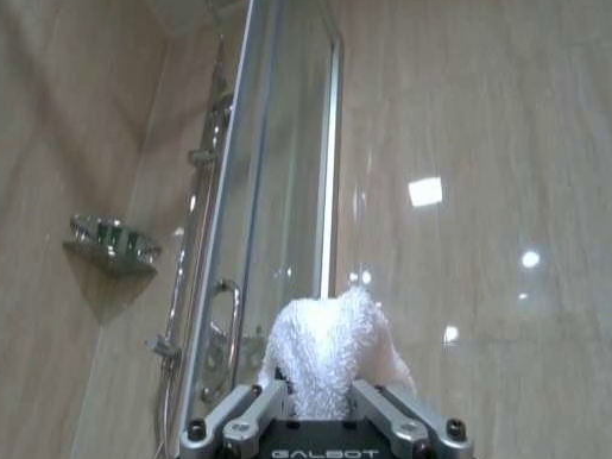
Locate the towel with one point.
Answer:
[325, 346]

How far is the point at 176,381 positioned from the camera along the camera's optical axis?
1130 millimetres

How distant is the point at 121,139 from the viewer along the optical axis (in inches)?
59.57

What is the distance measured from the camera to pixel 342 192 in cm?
117.9

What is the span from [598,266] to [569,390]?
22.2 cm

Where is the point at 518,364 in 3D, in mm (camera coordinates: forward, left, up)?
(849, -463, -221)

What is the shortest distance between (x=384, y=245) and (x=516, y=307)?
33.6cm

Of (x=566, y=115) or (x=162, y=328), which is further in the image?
(x=162, y=328)

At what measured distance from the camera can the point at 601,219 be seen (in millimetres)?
897

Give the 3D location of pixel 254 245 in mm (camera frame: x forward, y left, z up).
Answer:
(727, 99, -22)

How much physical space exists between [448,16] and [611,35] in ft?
1.416

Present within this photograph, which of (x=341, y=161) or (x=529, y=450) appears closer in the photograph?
(x=529, y=450)

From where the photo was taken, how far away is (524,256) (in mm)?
928

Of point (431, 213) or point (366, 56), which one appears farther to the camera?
point (366, 56)

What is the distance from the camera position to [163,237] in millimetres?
1400

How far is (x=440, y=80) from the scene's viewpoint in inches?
47.12

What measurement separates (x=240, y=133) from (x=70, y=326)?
0.898 meters

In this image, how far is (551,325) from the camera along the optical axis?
0.855 meters
